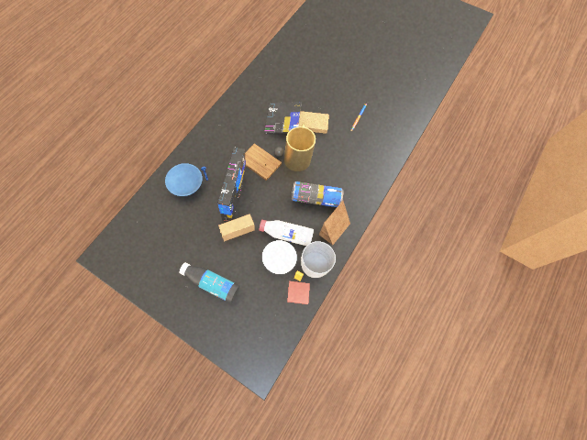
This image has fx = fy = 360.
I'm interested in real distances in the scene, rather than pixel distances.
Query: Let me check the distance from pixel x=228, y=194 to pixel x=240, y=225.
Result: about 9.2 cm
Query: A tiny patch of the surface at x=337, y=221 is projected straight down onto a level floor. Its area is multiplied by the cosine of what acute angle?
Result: about 62 degrees
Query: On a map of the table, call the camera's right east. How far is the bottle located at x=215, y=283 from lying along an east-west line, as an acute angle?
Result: about 24 degrees
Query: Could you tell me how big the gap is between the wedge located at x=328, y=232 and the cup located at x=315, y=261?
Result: about 3.7 cm
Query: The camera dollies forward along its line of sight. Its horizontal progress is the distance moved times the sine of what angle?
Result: about 23 degrees
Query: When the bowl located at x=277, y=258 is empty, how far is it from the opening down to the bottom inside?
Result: about 2.1 cm
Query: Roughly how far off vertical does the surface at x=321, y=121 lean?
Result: about 90 degrees
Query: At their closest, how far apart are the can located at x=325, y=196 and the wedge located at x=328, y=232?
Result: about 0.9 cm
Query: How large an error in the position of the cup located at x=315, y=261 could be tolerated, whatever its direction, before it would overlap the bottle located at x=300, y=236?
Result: about 0.9 cm
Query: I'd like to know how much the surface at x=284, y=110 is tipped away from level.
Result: about 13 degrees
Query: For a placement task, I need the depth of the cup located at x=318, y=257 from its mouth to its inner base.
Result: about 7.0 cm
